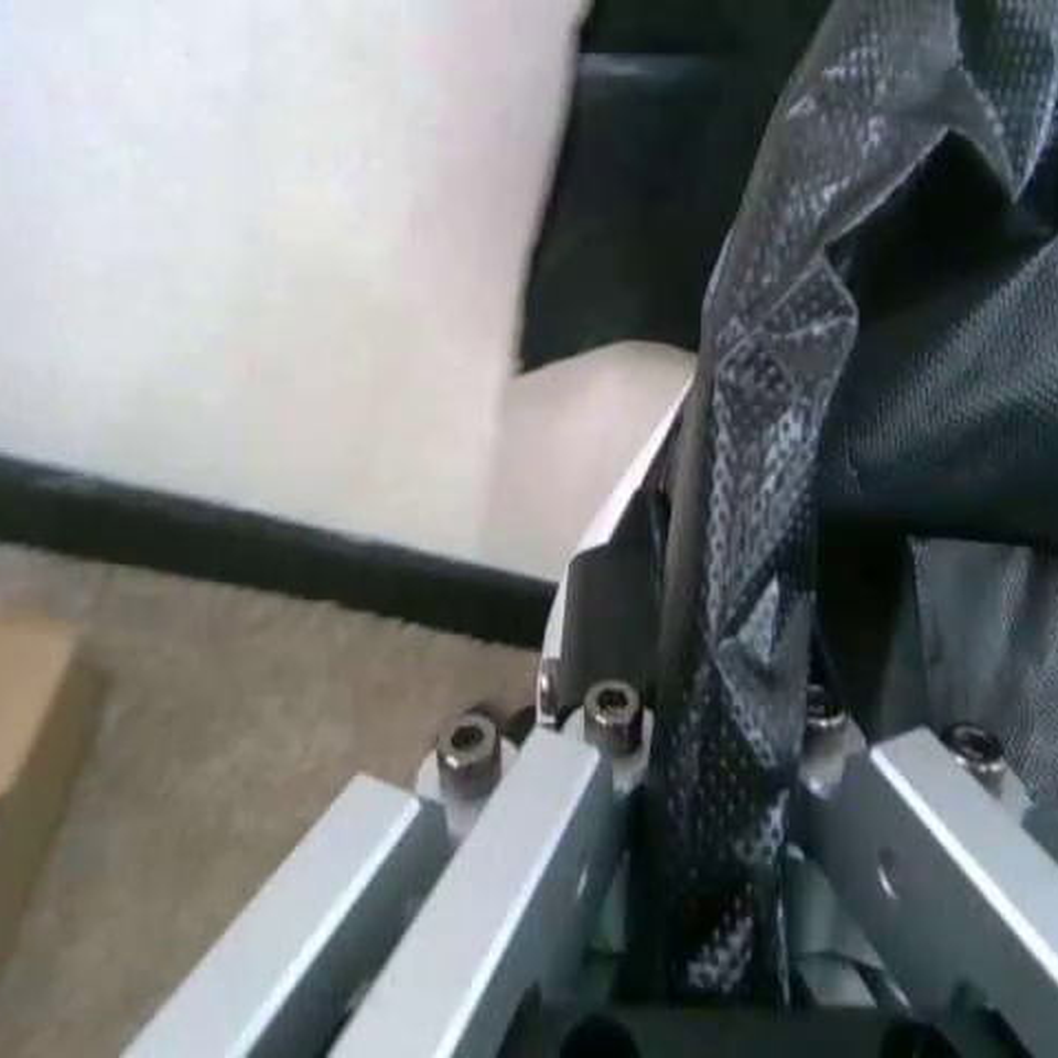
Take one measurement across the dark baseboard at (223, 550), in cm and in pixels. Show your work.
True size: about 4.3 cm
Edge pixels: (217, 581), (232, 510)
Size in pixels = sqrt((232 - 217)^2 + (581 - 510)^2) = 73 px
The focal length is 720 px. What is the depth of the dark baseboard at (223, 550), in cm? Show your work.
Distance from the camera = focal length * true size / size in pixels = 720 * 4.3 / 73 = 42.4 cm
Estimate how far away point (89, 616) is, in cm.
42.0
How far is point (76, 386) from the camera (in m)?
0.380
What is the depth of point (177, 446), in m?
0.407
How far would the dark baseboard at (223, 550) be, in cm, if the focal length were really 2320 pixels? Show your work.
Distance from the camera = focal length * true size / size in pixels = 2320 * 4.3 / 73 = 136.7 cm
